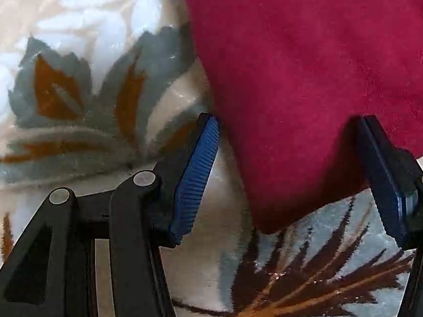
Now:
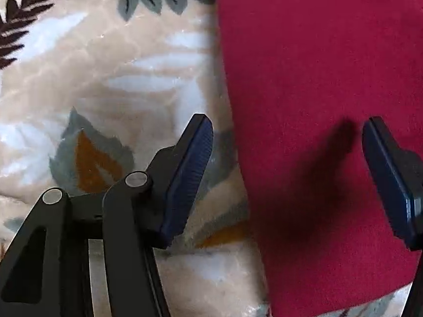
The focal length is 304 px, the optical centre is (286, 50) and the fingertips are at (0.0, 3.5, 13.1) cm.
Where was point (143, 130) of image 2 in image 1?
[98, 39]
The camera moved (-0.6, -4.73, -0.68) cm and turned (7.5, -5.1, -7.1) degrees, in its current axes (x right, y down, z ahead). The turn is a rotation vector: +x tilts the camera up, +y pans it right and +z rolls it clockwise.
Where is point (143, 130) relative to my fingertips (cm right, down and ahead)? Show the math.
Match in image 1: (98, 39)
Lens distortion: too large to triangulate
Depth by eye ~ 16.7 cm
Right of the camera ~ -8.7 cm
Down from the camera ~ 4.9 cm
Offset = (right, down, depth) - fingertips = (-8.7, 4.9, 16.7) - (0.0, 3.5, 13.1) = (-8.7, 1.4, 3.6) cm
Would the fingertips close on that exact spot? no
